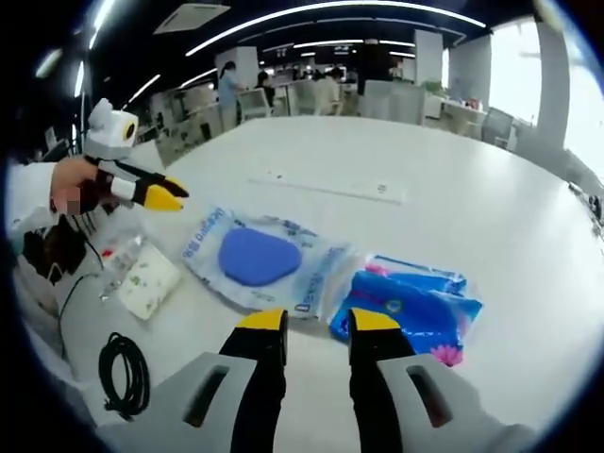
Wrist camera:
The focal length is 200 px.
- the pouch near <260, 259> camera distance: 0.219 m
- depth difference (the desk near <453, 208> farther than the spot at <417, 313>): 0.127 m
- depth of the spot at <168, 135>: 3.513 m
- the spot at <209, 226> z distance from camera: 0.261 m
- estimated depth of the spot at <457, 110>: 2.120 m
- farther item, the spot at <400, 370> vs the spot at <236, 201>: the spot at <236, 201>
